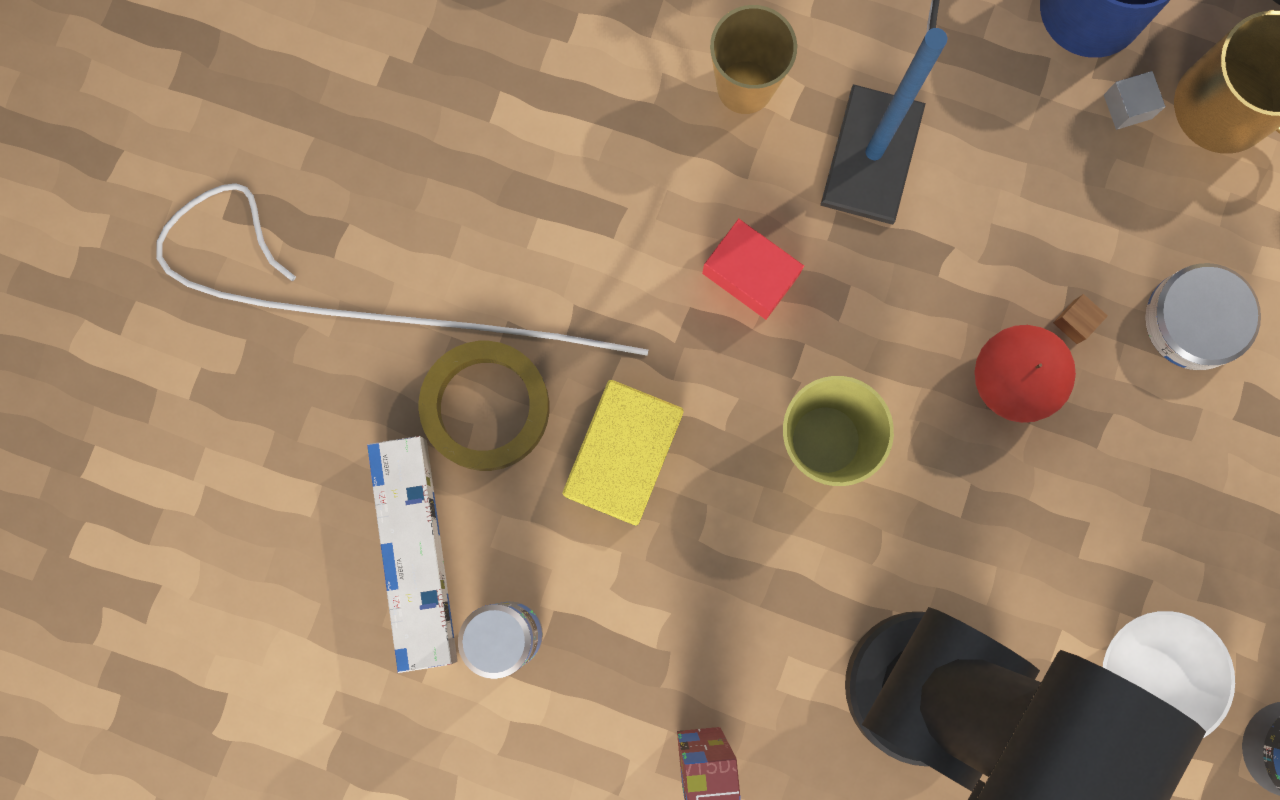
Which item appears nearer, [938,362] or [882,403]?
[882,403]

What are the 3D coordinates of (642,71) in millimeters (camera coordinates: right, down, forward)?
(2, -282, 1218)

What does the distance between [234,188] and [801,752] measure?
0.665m

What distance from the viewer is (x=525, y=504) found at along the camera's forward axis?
1.172m

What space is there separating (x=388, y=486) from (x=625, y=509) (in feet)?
0.626

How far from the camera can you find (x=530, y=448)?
3.799 feet

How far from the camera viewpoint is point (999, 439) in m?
1.178

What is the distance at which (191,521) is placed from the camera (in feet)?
3.840

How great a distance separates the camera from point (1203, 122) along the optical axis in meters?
1.174

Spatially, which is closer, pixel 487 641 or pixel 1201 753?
pixel 487 641

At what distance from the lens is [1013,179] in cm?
120.5

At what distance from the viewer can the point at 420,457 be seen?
1138mm

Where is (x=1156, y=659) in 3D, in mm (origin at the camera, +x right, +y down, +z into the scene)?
(419, 210, 1151)

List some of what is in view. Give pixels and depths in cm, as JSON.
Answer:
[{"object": "cup", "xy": [751, 56], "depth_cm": 120.5}, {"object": "sponge", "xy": [623, 452], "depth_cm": 115.1}]

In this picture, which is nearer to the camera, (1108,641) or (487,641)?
(487,641)

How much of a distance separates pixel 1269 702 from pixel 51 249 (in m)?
1.075

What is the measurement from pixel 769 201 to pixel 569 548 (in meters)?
0.337

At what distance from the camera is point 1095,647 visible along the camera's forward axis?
1157 millimetres
